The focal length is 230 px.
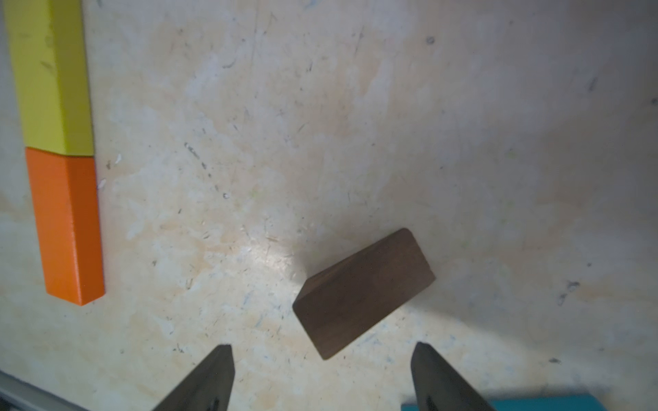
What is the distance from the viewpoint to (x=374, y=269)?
99 millimetres

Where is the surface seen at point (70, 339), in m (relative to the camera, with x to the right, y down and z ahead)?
(-0.205, 0.090, 0.185)

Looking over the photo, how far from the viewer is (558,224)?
94mm

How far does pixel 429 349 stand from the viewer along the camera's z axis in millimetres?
87

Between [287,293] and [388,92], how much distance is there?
0.11 meters

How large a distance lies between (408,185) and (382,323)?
6.8 cm

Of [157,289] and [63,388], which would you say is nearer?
[157,289]

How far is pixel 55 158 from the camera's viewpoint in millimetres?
125

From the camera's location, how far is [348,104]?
0.10m

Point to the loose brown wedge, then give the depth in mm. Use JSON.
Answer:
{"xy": [363, 291], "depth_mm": 98}

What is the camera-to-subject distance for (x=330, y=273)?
0.11 meters

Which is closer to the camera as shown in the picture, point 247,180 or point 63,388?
point 247,180

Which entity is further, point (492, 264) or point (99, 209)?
point (99, 209)

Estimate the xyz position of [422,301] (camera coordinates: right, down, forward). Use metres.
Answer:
(0.049, 0.039, 0.115)

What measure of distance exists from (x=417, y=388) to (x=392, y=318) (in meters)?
0.03

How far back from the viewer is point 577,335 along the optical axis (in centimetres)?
10.2

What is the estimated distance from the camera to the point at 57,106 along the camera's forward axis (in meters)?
0.12

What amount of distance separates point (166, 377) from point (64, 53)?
194 mm
